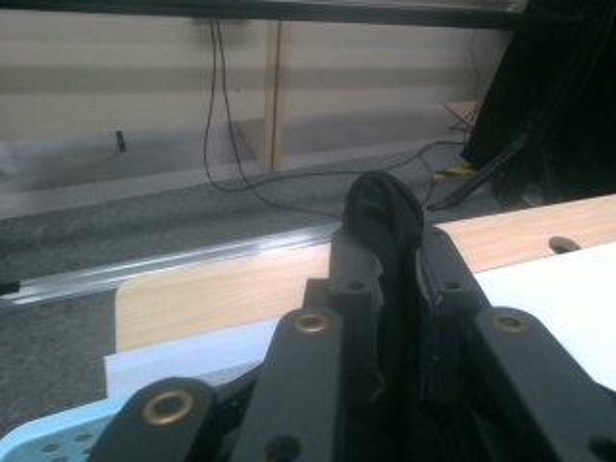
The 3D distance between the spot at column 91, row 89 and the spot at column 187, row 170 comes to 0.5 metres.
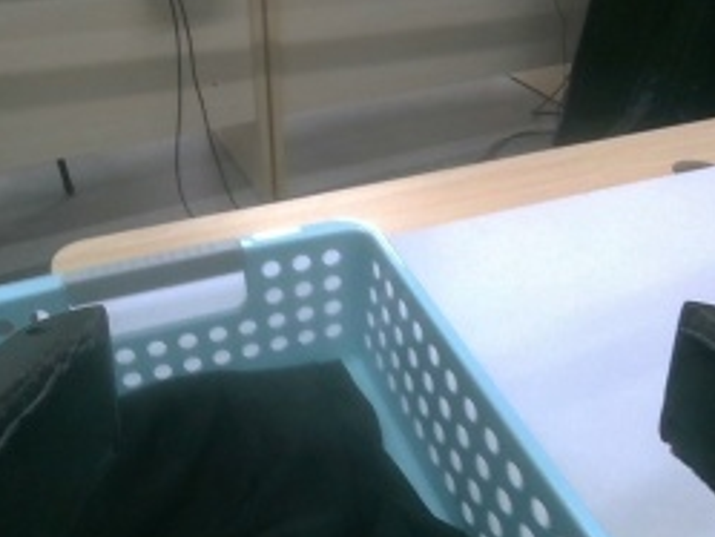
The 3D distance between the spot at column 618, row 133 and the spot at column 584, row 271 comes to 1.4 metres.
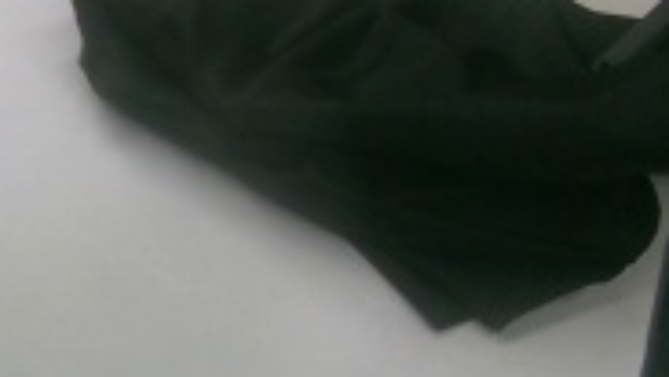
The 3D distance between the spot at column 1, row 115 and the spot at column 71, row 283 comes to 0.1 metres.
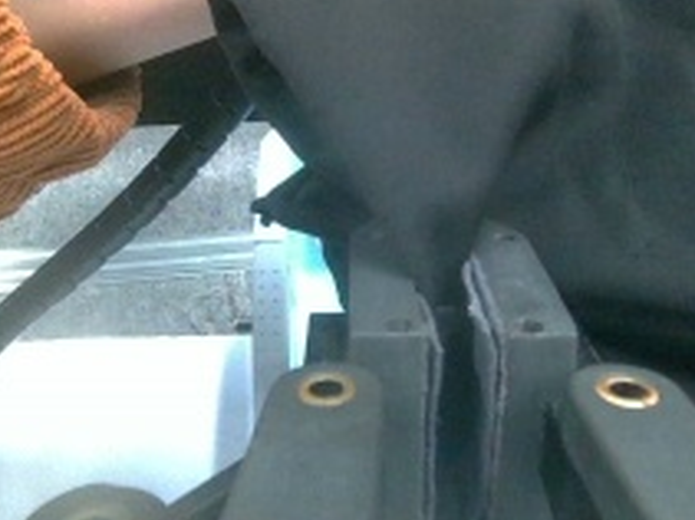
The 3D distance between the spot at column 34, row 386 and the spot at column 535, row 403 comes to 0.3 metres.
